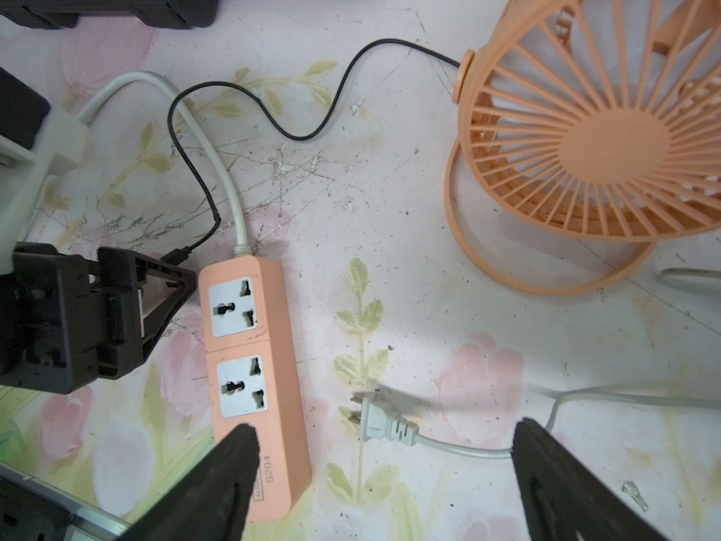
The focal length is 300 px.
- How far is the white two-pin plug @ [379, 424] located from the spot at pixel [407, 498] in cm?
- 5.6 cm
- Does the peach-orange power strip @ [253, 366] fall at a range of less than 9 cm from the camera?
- no
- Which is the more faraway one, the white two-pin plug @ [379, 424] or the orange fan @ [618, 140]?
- the white two-pin plug
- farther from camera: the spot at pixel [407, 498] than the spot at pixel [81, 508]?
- no
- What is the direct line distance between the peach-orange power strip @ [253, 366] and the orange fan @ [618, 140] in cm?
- 22.9 cm
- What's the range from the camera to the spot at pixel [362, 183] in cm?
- 23.4 cm
